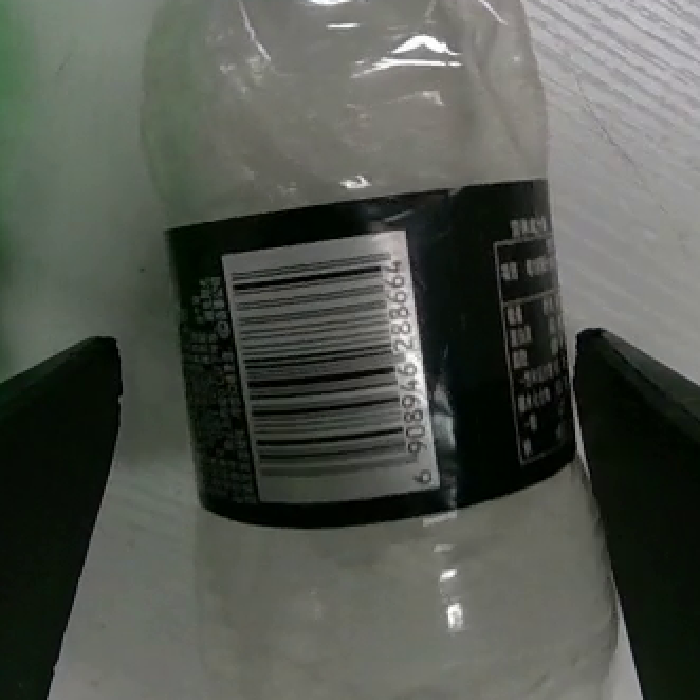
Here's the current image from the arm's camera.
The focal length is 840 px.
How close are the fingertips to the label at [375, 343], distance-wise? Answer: 1.6 in.
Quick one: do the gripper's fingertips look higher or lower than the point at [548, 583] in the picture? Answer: Higher.
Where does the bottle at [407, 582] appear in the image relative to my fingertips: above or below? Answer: Below.
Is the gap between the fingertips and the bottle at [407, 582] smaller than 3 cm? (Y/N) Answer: N.
